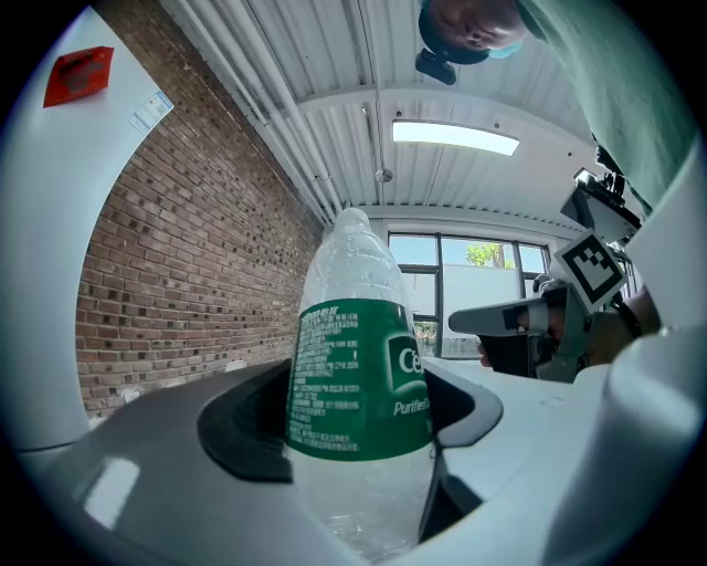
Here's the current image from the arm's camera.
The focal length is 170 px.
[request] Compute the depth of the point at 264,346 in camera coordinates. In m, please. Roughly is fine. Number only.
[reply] 1.5
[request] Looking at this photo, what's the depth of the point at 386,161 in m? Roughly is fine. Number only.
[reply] 1.8
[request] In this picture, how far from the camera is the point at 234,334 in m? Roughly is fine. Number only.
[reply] 1.1
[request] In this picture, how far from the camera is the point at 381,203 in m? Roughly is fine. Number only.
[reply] 2.7
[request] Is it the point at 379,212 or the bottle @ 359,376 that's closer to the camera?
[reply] bottle @ 359,376
